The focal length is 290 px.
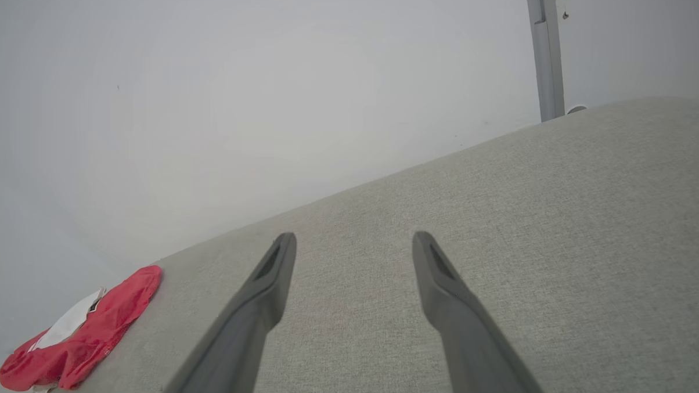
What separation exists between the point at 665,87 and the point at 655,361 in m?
0.707

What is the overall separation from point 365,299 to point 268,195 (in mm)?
489

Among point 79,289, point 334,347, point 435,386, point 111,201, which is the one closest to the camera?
point 435,386

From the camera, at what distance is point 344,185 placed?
675mm

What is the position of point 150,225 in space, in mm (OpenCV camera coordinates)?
(-552, 81, 791)

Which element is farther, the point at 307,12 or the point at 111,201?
the point at 111,201

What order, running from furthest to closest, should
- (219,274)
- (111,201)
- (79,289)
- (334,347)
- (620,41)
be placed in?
(79,289), (111,201), (620,41), (219,274), (334,347)

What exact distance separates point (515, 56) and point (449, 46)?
0.119 meters

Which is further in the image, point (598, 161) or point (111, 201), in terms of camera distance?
point (111, 201)

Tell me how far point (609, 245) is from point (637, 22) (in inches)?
22.65

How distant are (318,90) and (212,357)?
55.3cm

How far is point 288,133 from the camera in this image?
2.013 ft

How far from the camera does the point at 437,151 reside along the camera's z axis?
2.017 ft

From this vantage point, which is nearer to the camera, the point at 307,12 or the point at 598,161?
the point at 598,161

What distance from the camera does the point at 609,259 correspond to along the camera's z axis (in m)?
0.214

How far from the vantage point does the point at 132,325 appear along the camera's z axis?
441 millimetres

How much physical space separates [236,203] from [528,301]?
2.178ft

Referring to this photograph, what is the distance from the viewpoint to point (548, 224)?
26.0 centimetres

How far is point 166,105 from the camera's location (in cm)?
59.5

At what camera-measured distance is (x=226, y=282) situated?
41.0cm

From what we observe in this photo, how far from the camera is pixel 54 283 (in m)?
0.868

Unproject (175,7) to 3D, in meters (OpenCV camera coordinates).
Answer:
(-0.309, -0.337, 0.492)

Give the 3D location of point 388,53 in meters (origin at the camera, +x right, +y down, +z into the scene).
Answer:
(0.069, -0.259, 0.514)
